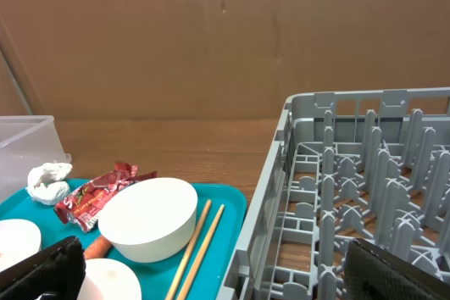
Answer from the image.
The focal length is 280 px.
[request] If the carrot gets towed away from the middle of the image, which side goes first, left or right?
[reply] left
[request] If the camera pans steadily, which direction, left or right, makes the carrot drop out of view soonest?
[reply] right
